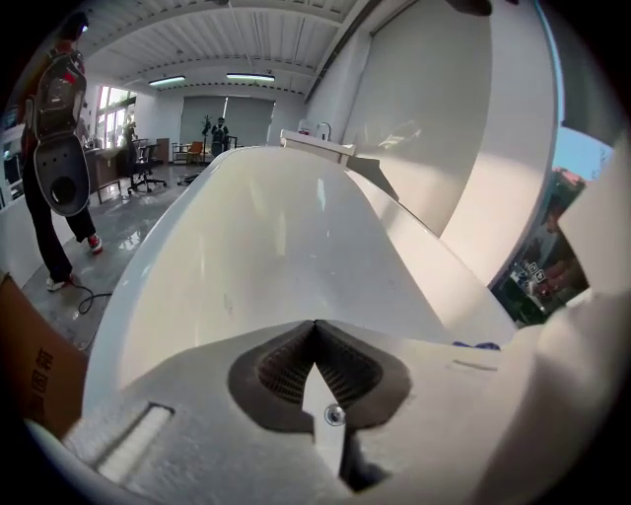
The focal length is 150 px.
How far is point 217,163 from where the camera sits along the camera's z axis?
36.9cm

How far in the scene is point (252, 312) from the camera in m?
0.512

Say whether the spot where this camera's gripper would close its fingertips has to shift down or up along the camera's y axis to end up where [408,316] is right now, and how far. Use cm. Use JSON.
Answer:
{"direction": "down", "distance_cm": 14.9}

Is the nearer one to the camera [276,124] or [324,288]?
[324,288]

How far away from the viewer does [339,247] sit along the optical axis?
711 mm

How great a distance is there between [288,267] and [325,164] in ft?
1.962

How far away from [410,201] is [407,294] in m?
0.504

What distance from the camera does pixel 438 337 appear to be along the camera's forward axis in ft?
0.958

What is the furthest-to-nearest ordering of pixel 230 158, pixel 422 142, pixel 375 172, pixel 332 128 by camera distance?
1. pixel 332 128
2. pixel 375 172
3. pixel 422 142
4. pixel 230 158

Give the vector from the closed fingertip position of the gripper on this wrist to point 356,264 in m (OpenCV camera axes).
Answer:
(0.176, 0.011, 0.520)

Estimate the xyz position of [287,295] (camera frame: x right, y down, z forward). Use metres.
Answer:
(-0.114, 0.195, 0.618)

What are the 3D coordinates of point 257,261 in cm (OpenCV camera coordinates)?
(-24.8, 5.2, 63.4)

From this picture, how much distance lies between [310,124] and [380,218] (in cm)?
254.2

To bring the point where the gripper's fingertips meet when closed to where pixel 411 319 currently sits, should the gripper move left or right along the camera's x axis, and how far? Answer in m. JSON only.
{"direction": "right", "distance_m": 0.285}

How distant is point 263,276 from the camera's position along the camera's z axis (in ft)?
2.131

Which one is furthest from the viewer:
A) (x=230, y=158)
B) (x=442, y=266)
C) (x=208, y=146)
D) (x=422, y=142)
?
(x=208, y=146)

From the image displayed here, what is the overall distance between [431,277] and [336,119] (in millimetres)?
1876

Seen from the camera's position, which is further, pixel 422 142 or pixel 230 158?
pixel 422 142

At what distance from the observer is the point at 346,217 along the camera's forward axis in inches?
27.29

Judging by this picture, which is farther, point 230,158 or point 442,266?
point 230,158

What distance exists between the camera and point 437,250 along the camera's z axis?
0.355 metres

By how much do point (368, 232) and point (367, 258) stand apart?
0.116 meters

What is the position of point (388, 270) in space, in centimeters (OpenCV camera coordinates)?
(26.8, 7.4, 49.9)

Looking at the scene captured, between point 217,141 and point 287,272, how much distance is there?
16.068 feet

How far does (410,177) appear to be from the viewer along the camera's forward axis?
2.158 feet

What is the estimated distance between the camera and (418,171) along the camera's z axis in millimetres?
609

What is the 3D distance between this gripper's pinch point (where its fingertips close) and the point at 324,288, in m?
0.597
